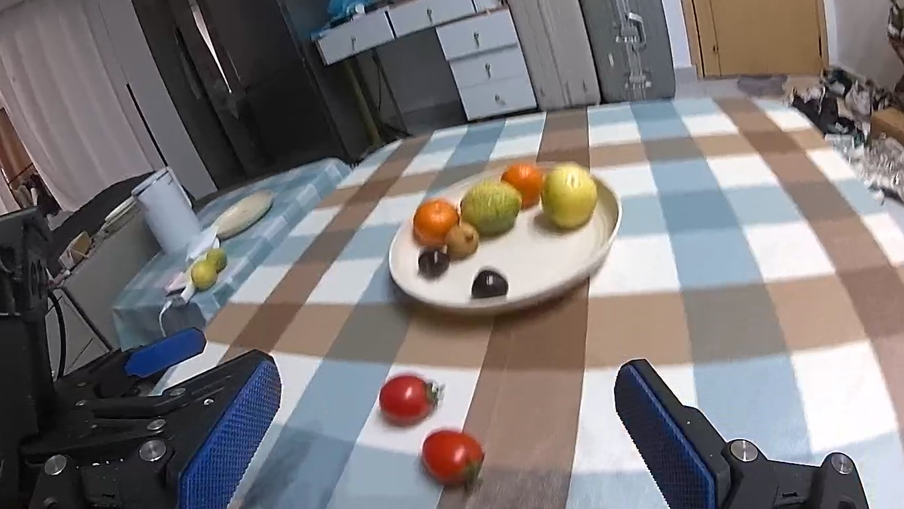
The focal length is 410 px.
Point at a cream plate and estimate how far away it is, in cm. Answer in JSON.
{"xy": [545, 260], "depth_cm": 31.4}
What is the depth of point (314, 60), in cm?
191.8
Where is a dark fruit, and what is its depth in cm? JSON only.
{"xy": [489, 284], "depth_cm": 28.2}
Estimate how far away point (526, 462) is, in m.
0.189
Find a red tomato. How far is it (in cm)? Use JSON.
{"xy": [452, 455], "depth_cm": 18.1}
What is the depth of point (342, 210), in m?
0.534
